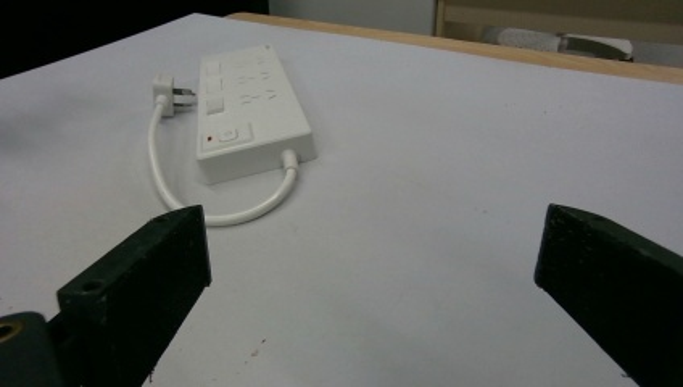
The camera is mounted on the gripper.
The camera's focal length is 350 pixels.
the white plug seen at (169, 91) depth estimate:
330 mm
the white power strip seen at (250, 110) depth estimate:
291 mm
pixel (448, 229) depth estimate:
209 mm
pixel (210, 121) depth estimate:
283 mm
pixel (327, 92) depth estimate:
358 mm
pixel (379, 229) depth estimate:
214 mm
